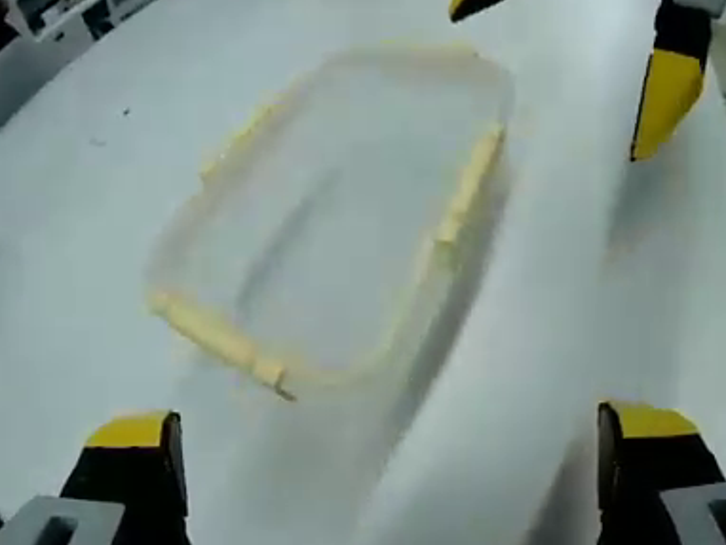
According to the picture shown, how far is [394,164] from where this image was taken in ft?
0.829

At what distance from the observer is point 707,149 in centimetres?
20.4

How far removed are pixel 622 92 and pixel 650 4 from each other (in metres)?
0.268

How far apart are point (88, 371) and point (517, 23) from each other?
481 mm

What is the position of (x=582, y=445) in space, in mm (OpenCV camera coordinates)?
(91, 77, 143)

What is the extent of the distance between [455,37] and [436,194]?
212 mm

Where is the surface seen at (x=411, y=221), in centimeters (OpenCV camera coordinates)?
(2.7, -2.9, 22.5)

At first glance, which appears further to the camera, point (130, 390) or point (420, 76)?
point (420, 76)

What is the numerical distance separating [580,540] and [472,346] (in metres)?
0.105

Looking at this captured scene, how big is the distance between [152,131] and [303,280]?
269 millimetres

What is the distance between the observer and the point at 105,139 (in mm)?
380

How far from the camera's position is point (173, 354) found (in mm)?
211

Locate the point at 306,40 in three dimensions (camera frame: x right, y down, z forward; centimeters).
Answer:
(-6.6, -25.2, 38.9)

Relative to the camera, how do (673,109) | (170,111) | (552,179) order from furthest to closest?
(170,111)
(552,179)
(673,109)

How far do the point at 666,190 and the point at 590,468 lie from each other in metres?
0.173

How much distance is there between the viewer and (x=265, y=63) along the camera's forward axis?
0.377 metres

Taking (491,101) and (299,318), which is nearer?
(299,318)

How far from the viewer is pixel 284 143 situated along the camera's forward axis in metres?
0.290

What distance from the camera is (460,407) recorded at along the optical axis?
0.545 ft

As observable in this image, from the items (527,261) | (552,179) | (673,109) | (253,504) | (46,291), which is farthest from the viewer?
(46,291)

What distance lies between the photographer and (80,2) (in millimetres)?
1688

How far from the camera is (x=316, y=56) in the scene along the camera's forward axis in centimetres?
36.1

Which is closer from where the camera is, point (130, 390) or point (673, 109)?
point (673, 109)
